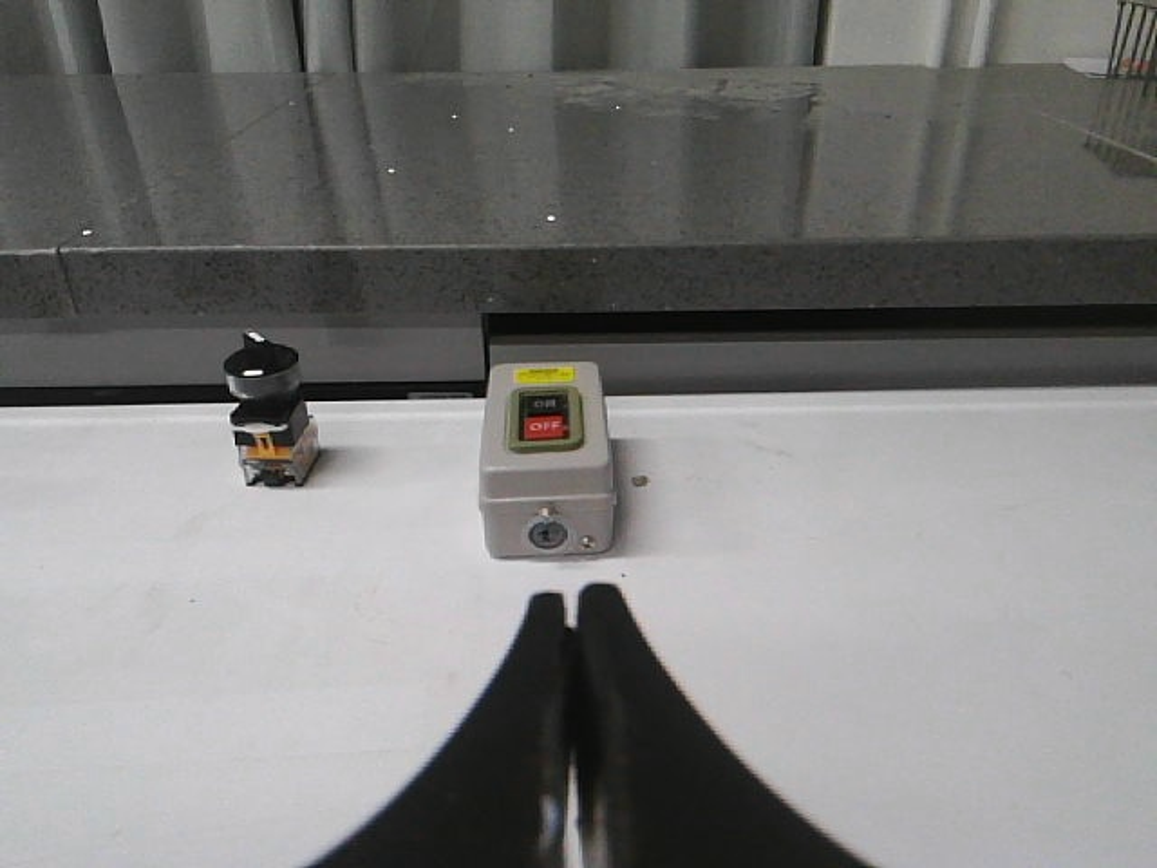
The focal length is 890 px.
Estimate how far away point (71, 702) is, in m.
0.33
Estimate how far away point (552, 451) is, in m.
0.38
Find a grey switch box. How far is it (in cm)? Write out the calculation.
Position in the image: (546, 462)
Endpoints: (479, 460), (613, 460)
Size in the image = 613 - 479 = 134 px
Real size ≈ 5.7 cm
Distance = focal length * real size / size in the image = 890 * 5.7 / 134 = 37.9 cm
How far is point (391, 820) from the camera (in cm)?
6.5
